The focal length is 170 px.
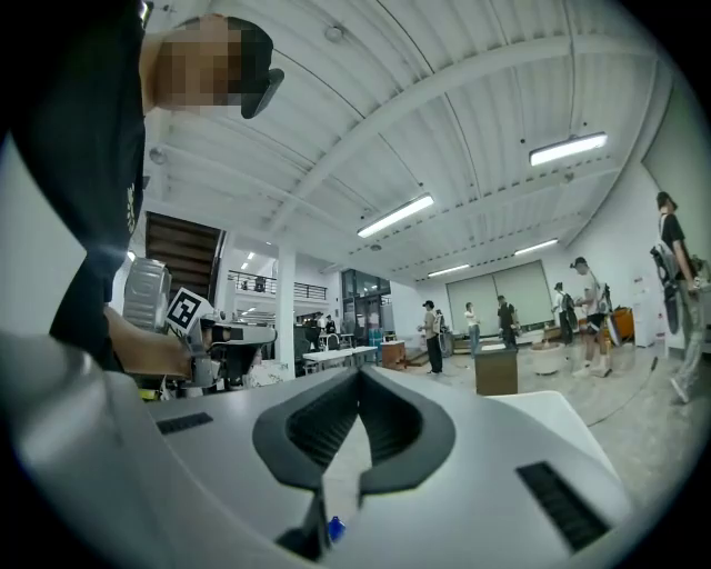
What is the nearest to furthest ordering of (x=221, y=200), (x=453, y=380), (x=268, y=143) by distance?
(x=268, y=143) < (x=221, y=200) < (x=453, y=380)

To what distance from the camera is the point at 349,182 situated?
6.225 feet

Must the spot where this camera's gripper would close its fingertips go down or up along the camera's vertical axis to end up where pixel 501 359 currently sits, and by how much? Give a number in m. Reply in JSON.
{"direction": "down", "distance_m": 0.739}

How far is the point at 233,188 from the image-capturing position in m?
1.660

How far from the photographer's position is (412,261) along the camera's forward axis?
14.771ft

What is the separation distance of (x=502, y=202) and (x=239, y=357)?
10.277 feet

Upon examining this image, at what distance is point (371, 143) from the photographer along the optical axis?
1404 mm

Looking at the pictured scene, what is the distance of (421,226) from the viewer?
2779 mm

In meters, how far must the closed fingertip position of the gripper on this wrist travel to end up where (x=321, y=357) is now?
2.745

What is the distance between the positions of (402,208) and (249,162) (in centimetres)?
187.4

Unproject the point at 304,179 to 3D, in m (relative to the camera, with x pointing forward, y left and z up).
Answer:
(1.732, 0.647, 1.245)

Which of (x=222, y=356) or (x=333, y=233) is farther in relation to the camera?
(x=333, y=233)

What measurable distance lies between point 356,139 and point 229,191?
1725 mm

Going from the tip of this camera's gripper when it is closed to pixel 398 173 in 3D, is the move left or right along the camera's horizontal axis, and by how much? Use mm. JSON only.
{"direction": "right", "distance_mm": 469}

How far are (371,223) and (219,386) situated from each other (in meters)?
3.014

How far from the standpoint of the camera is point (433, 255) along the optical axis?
4.127 metres

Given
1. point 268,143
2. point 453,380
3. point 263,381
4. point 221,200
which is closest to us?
point 268,143

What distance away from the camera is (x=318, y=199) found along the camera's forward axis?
2.122m

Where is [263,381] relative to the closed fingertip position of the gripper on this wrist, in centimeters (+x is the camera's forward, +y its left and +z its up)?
(142.2, 103.7, -99.8)

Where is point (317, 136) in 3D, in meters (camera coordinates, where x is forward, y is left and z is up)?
(1.279, 0.413, 1.441)

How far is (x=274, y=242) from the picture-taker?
2.587 meters

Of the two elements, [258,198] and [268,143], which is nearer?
[268,143]

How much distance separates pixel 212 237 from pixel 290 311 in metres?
1.879

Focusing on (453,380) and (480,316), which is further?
(480,316)

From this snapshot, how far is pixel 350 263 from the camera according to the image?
3840 mm

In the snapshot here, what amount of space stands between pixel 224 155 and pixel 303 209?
1.251 metres

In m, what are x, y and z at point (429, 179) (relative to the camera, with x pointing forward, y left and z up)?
(1.860, -0.893, 1.360)
